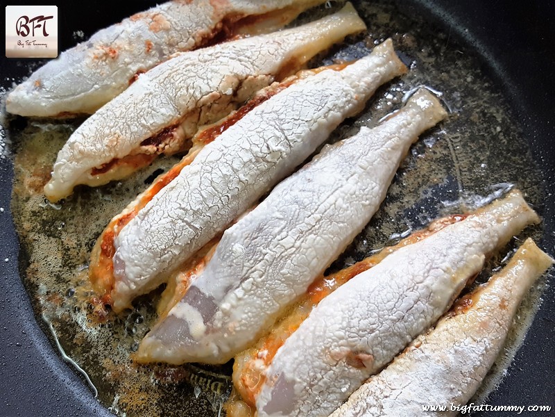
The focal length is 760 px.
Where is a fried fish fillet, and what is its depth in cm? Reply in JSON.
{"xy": [288, 241], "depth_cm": 28.4}
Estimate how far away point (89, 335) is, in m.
0.305
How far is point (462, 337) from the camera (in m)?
0.274
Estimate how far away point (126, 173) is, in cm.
32.0
